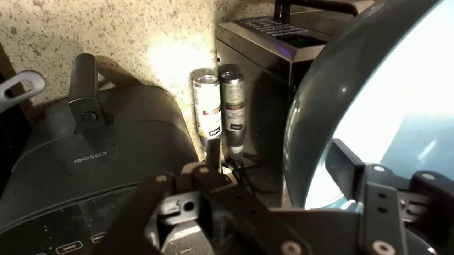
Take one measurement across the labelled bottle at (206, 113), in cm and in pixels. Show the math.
True size ≈ 5.1 cm
Opposite edges: (196, 114), (221, 112)
Apparent size = √((221 - 196)² + (114 - 112)²) = 25 px
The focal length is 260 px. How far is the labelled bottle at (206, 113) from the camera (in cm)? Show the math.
Depth = focal length × true size / apparent size = 260 × 5.1 / 25 = 53.0 cm
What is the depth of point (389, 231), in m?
0.077
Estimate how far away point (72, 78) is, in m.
0.365
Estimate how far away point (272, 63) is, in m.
0.304
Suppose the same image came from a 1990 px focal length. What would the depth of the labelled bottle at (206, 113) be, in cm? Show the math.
Depth = focal length × true size / apparent size = 1990 × 5.1 / 25 = 406.0 cm
